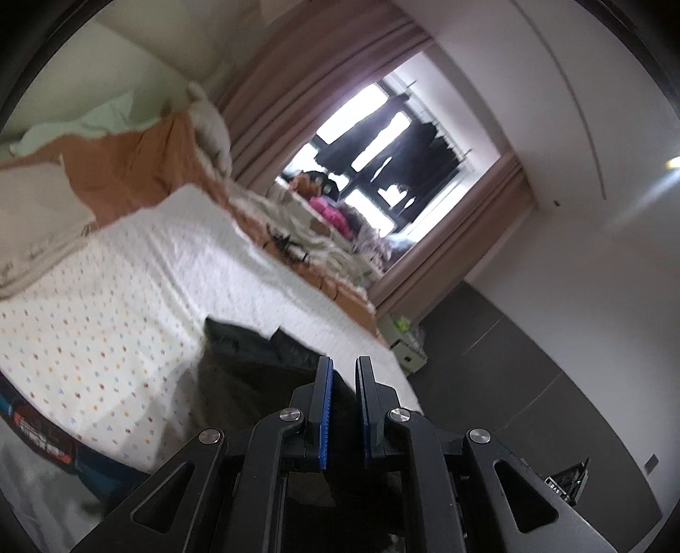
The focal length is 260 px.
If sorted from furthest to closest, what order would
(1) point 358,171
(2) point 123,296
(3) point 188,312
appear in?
1. (1) point 358,171
2. (3) point 188,312
3. (2) point 123,296

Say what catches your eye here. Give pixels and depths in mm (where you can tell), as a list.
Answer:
- large black garment (254, 353)
- orange blanket (141, 169): 640 mm
- flowered white bedsheet (106, 314)

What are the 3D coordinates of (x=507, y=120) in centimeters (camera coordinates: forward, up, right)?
(138.8, 137.0, 130.1)

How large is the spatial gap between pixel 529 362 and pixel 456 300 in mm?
955

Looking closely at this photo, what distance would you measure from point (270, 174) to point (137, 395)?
1634 millimetres

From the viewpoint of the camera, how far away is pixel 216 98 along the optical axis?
4.033 ft

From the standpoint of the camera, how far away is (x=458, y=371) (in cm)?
183.7

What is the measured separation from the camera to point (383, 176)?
2.109 metres

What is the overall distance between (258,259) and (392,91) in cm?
236.5

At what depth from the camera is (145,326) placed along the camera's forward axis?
1.187 ft

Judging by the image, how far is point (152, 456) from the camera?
22.0 centimetres

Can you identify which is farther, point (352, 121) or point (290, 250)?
point (352, 121)

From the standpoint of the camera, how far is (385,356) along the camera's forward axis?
126.1 centimetres

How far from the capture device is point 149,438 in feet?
0.771

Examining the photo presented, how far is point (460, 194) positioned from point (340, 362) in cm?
237.3

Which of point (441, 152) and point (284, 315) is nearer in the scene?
point (284, 315)

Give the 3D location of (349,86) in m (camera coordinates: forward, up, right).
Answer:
(1.320, 1.380, 0.053)

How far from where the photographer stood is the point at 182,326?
1.499 feet
